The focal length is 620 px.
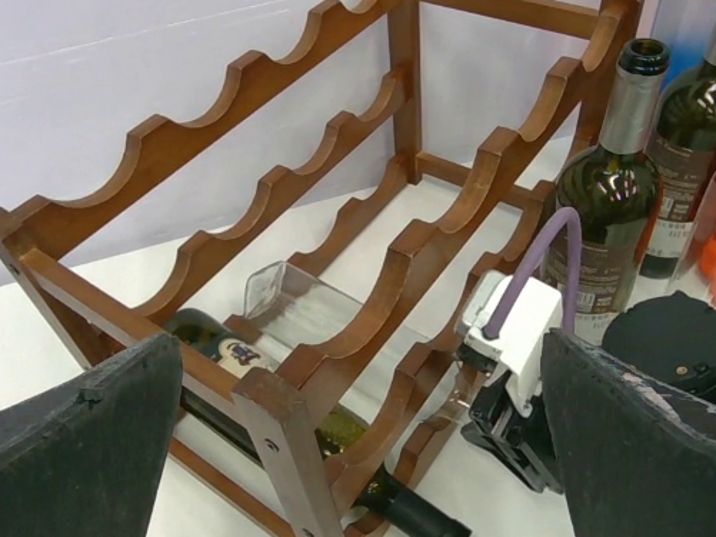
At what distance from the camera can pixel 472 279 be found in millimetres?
443

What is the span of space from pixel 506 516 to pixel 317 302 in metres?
0.241

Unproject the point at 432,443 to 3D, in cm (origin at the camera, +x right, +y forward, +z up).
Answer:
(5.8, 48.4, -13.7)

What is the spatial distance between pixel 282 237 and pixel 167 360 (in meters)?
0.570

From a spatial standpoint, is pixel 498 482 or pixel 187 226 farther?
pixel 187 226

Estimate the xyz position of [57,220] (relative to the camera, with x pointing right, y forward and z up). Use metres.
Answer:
(-0.181, 0.373, 0.029)

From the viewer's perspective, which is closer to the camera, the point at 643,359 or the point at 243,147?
the point at 643,359

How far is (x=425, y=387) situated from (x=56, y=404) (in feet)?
1.063

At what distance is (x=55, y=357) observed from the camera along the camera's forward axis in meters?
0.614

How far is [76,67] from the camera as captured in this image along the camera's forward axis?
567 mm

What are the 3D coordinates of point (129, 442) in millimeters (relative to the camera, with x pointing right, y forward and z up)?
(-43, 116, -32)

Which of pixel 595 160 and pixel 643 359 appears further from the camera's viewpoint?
pixel 595 160

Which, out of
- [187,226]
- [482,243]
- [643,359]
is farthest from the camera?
[187,226]

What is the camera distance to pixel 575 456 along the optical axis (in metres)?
0.124

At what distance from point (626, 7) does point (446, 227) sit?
0.262 meters

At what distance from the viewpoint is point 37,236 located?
1.192 ft

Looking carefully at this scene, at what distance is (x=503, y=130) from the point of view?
37.3 cm

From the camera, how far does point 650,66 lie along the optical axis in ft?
1.179

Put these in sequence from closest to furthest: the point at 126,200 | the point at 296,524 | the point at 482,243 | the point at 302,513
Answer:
the point at 302,513, the point at 296,524, the point at 126,200, the point at 482,243

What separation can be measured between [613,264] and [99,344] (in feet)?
1.210

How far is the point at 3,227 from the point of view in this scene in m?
0.348

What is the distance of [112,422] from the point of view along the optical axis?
0.108 meters

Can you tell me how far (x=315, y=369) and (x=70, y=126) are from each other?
45.5cm
